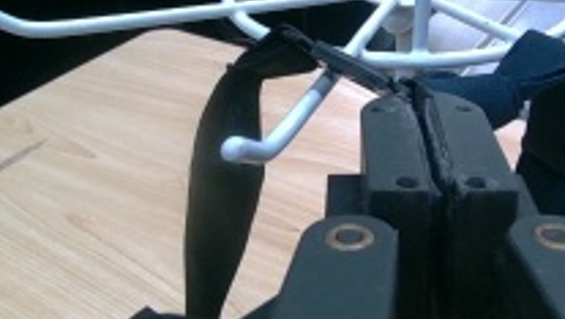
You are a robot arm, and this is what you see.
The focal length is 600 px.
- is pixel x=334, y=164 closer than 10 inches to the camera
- no
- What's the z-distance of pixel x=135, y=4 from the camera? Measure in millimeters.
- about 1465 millimeters
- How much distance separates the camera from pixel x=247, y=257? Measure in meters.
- about 0.367 meters
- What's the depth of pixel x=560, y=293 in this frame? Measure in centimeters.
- about 5.9 centimeters
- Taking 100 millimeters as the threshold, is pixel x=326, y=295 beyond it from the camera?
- no
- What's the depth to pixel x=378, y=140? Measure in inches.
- about 3.7 inches
